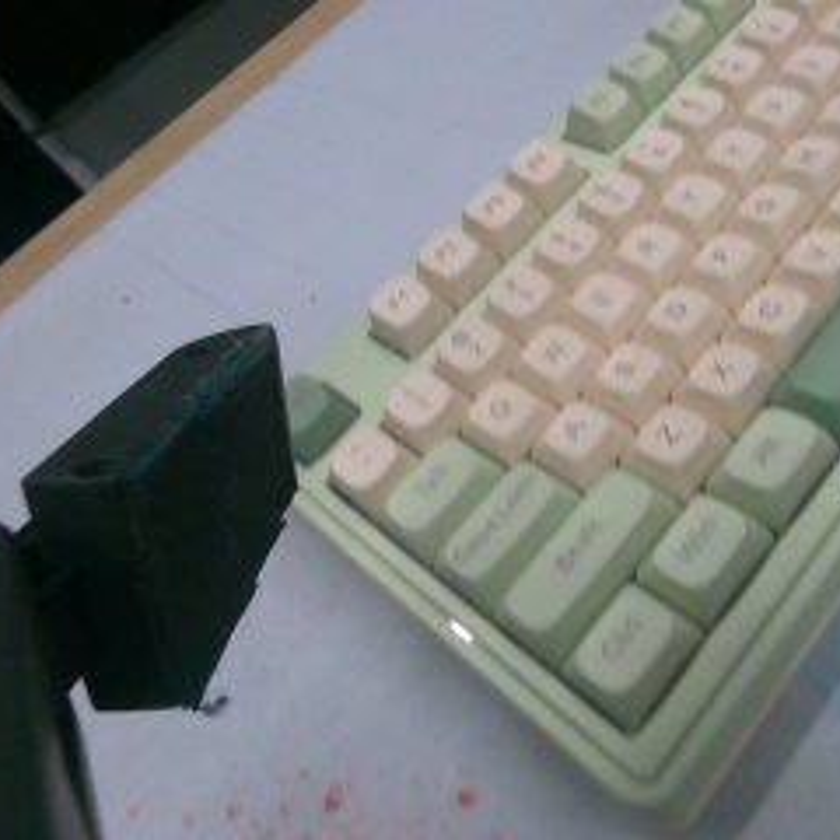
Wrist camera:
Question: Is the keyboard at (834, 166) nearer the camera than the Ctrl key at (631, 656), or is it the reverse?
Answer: the Ctrl key

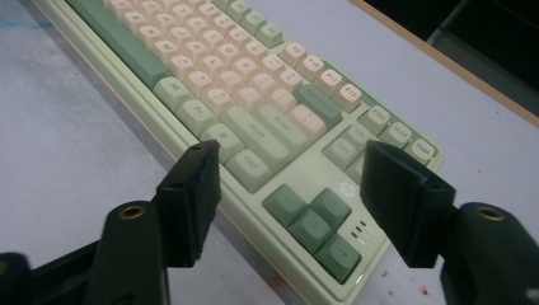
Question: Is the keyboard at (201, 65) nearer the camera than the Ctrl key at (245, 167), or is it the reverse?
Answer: the Ctrl key

